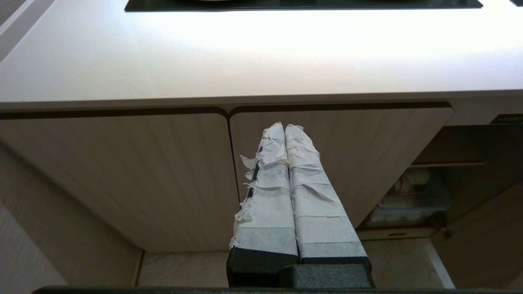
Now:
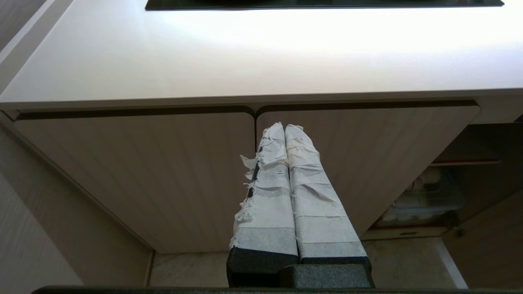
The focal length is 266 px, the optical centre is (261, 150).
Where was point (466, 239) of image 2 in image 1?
[453, 240]
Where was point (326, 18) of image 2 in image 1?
[305, 20]
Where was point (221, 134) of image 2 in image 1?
[197, 135]
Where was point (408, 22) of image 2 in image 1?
[387, 24]
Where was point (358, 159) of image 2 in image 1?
[337, 160]
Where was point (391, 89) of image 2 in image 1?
[363, 91]
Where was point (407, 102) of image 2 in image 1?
[381, 104]
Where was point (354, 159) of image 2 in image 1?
[333, 160]
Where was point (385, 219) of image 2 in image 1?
[373, 219]
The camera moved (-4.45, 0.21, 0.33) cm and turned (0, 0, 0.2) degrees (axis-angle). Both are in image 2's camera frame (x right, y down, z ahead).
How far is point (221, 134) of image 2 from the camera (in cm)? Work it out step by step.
Match in image 1: (197, 135)
Lens distortion: small
Corrected for the turn = (197, 135) rotated by (0, 0, -0.2) degrees = (197, 135)
Disparity in x = 197 - 221 = -24 px
Pixels from centre = 197 - 261 = -64 px
Depth = (focal length * move right - pixels from centre * move ahead) / disparity = (266 * (-4.45) - (-64) * 0.33) / (-24) = (-1183.7 - (-21.12)) / (-24) = -1162.58 / (-24) = 48.4 cm
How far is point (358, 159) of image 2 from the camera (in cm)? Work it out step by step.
Match in image 1: (337, 160)
Lens distortion: small
Corrected for the turn = (337, 160) rotated by (0, 0, -0.2) degrees = (337, 160)
Disparity in x = 337 - 358 = -21 px
Pixels from centre = 337 - 261 = 76 px
Depth = (focal length * move right - pixels from centre * move ahead) / disparity = (266 * (-4.45) - 76 * 0.33) / (-21) = (-1183.7 - 25.08) / (-21) = -1208.78 / (-21) = 57.6 cm
